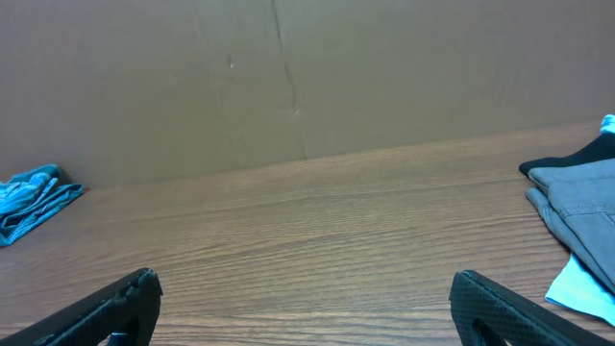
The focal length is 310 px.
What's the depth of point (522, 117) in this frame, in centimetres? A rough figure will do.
The depth is 57 cm.
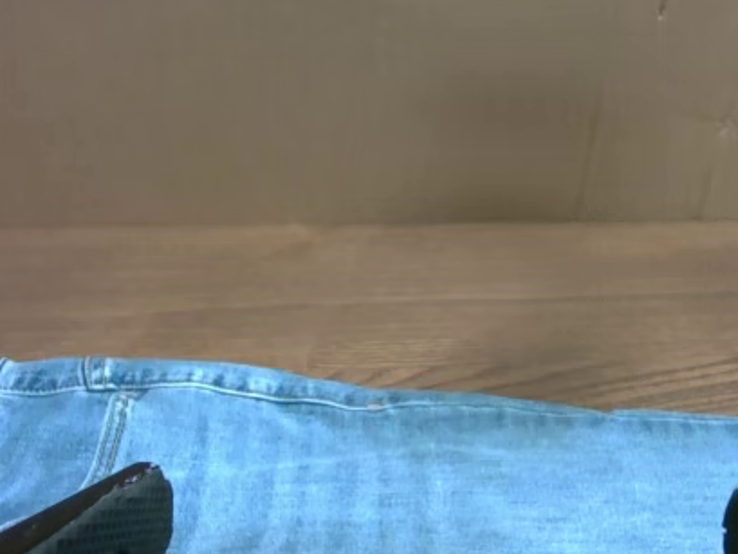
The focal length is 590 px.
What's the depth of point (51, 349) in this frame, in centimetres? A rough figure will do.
The depth is 44 cm.
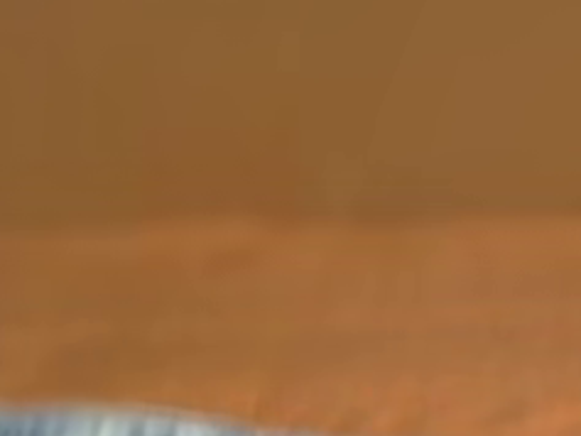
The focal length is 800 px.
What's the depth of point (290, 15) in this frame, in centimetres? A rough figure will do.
The depth is 57 cm.
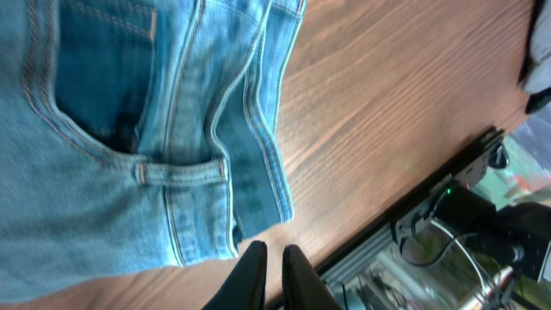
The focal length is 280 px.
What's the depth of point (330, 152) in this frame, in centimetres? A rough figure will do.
The depth is 31 cm.
